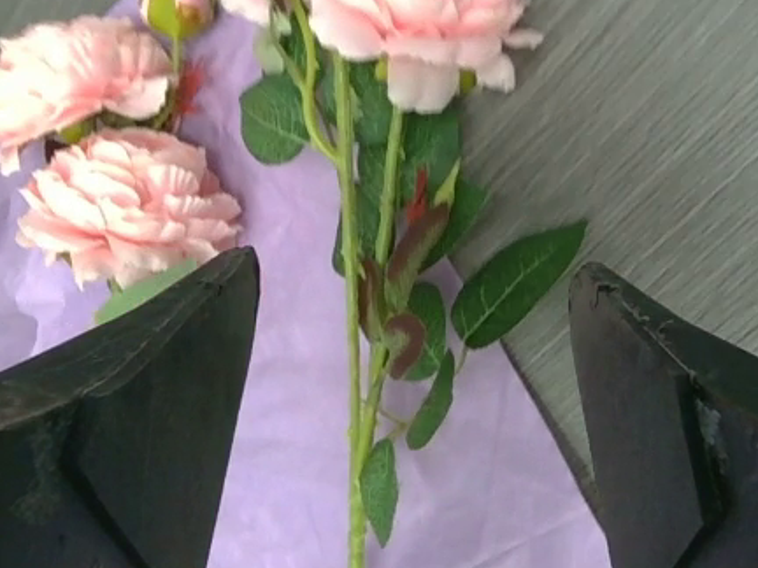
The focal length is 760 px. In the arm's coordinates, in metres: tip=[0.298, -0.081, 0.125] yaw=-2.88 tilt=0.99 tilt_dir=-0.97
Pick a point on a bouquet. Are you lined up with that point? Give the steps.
Bouquet: at (381, 0)
Spot straight below the gripper: (572, 246)
Gap right in the image: about -0.041 m
Gap up in the image: about 0.073 m
Image right, in the arm's axes = (cos(yaw), sin(yaw)) = (cos(-2.88), sin(-2.88)) = (-0.966, -0.259)
Image up, in the arm's axes = (-sin(yaw), cos(yaw)) = (0.259, -0.966)
Move = gap right * image right + gap up * image up = -0.041 * (-0.966, -0.259) + 0.073 * (0.259, -0.966) = (0.059, -0.060) m
Goal = tip + move = (0.298, -0.081) + (0.059, -0.060) = (0.357, -0.141) m
Distance to move = sqrt(0.059^2 + (-0.060)^2) = 0.084 m
Lined up (within 0.02 m)? 0.084 >= 0.02, so no
